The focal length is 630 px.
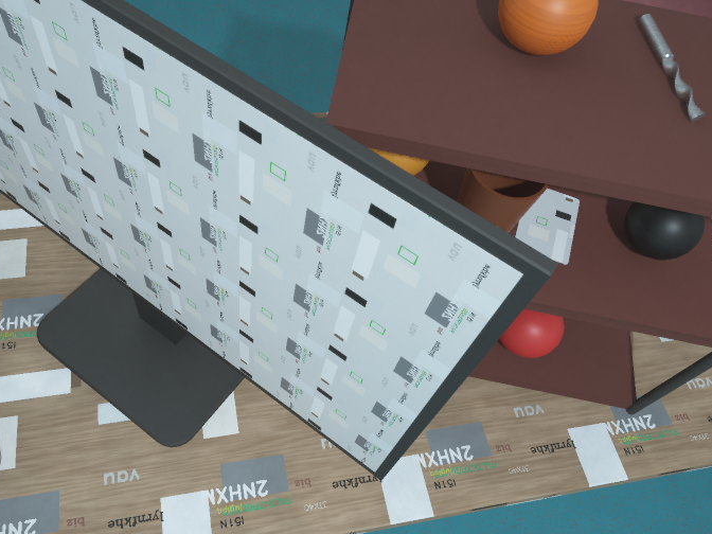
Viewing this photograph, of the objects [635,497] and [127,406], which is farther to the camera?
[635,497]

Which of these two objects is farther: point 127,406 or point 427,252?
point 127,406

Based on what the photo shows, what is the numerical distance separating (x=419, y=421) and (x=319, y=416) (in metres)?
0.136

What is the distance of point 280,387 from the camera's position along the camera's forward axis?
0.545 metres

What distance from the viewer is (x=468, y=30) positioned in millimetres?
506

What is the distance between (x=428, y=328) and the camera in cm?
33.8

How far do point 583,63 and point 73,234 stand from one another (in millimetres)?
481

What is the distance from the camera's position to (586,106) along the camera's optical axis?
478 millimetres

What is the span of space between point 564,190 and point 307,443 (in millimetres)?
377

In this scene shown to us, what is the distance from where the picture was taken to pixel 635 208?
60.5cm

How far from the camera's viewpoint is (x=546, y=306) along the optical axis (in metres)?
0.587

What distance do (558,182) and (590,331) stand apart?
0.384m

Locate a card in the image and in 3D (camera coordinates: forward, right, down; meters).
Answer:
(550, 225), at (0.634, 0.191, -0.041)

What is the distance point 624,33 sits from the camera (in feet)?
1.748

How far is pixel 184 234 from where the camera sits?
1.444 ft

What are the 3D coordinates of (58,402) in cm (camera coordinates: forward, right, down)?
(64.4, -31.6, 14.4)

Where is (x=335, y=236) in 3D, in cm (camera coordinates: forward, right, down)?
(32.9, -1.1, -1.6)

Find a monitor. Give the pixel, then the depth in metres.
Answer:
(213, 224), 0.402 metres
